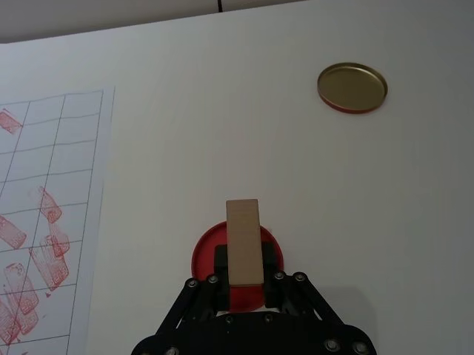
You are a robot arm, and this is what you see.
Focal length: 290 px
**narrower than 3.3 cm, the round brass-coloured lid? Yes or no?**
No

**How distant is the round brass-coloured lid at (353, 88) from the stamp at (244, 241)? Tell me briefly.**
About 21.5 cm.

